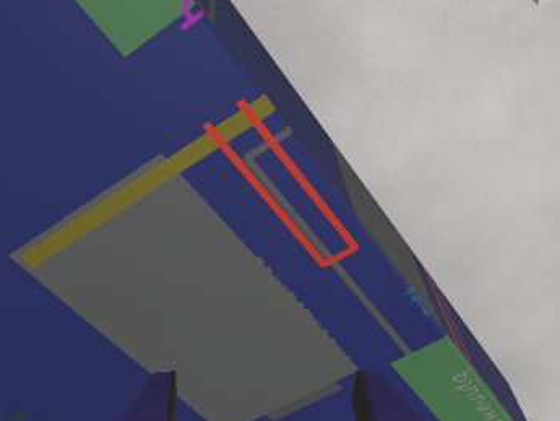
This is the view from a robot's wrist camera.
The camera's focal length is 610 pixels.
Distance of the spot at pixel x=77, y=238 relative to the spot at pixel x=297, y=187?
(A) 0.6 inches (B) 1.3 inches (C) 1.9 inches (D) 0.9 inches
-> C
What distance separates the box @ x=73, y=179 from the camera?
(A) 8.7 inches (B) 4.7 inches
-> B
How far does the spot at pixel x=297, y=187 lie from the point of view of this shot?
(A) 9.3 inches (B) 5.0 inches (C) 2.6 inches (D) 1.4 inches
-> B
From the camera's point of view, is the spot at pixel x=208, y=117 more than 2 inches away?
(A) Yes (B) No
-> A
